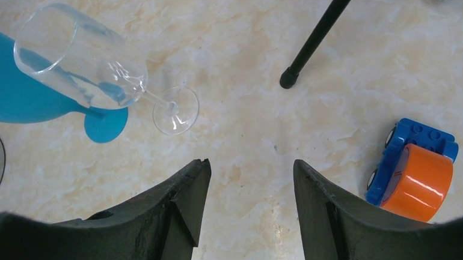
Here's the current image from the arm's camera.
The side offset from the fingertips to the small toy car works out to 124 millimetres right.
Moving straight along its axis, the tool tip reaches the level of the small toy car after 17 millimetres.
